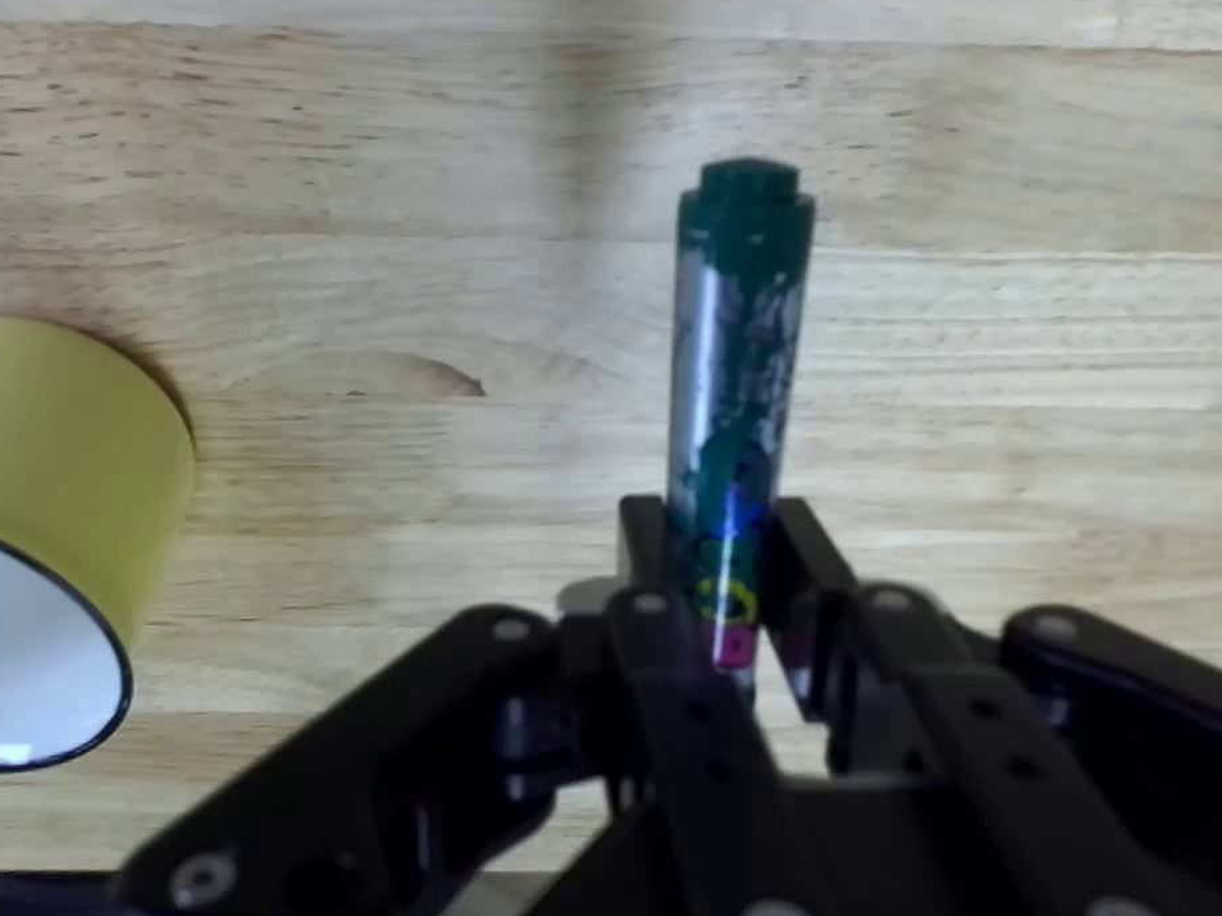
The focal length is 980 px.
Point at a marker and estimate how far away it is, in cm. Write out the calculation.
Pixel: (743, 349)
Endpoints: (671, 415), (785, 429)
Apparent span = sqrt((785 - 671)^2 + (429 - 415)^2) = 115 px
Real span ≈ 1.7 cm
Depth = focal length * real span / apparent span = 980 * 1.7 / 115 = 14.5 cm
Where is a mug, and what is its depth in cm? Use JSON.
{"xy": [43, 455], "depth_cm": 22.9}
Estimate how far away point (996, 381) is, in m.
0.287
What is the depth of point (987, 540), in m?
0.327
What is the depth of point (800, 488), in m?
0.312
